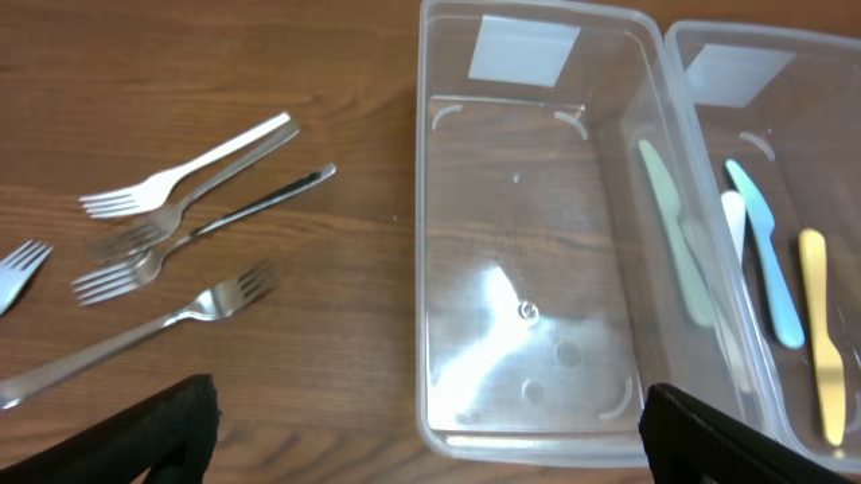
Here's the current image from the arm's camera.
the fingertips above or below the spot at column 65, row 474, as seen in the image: above
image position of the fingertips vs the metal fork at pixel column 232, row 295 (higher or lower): lower
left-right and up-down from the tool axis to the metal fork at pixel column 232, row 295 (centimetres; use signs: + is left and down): [+14.2, +9.8]
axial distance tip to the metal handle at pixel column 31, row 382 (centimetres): 13.8
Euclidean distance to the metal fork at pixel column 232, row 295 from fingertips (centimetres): 25.8
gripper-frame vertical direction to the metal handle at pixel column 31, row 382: down
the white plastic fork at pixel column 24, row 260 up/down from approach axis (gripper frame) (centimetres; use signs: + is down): +7.3
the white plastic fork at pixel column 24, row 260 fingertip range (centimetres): 35.6
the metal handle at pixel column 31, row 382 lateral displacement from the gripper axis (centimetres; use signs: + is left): +25.5
